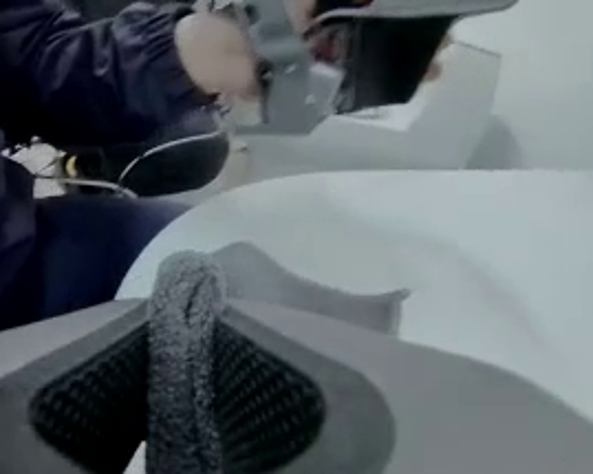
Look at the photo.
> please estimate depth for the spot at pixel (153, 153)
Use inches. Tell me briefly.
Depth: 23.1 inches.
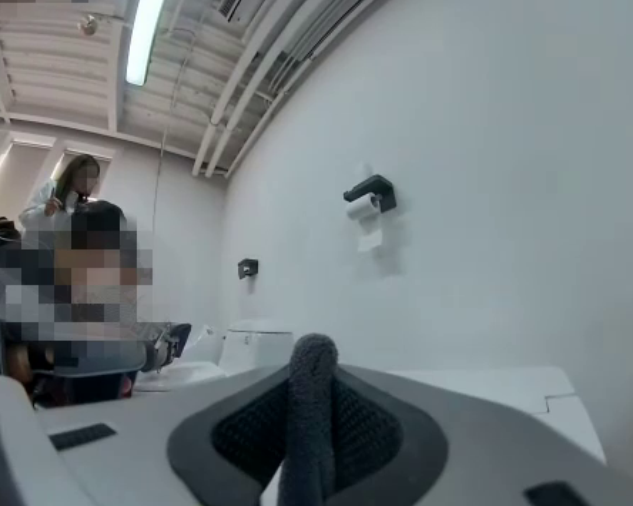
> please estimate depth for the spot at pixel (441, 322)
Use inches. Tell me briefly.
Depth: 22.1 inches.
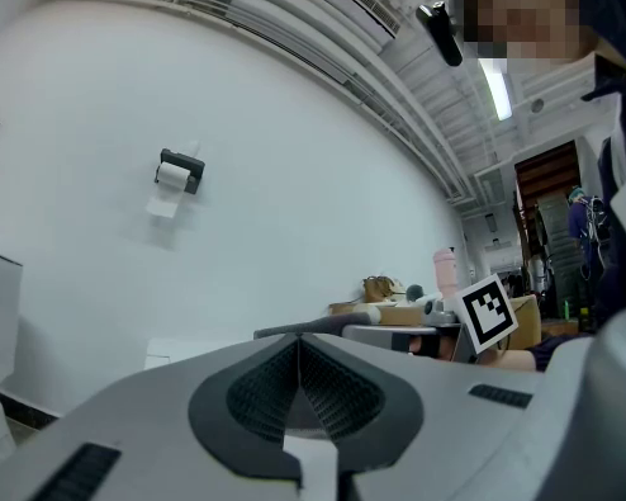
> please estimate depth for the paper holder @ (178, 170)
Use inches. Tell me briefly.
Depth: 20.9 inches.
